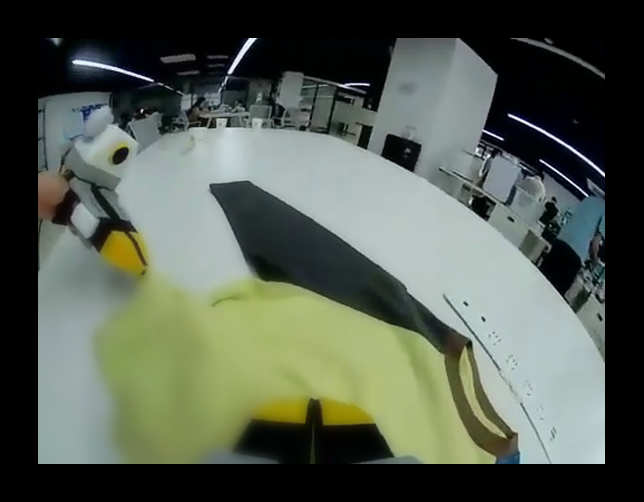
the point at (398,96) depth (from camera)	2312 mm
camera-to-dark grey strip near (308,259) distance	267 mm
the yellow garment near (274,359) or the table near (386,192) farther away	the table
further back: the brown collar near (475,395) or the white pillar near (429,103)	the white pillar
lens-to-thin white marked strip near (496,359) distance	199 mm
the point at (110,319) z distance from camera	140 mm
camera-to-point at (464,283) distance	316 mm
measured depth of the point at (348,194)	499 mm
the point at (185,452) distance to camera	79 mm
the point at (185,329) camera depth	154 mm
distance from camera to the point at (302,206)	392 mm
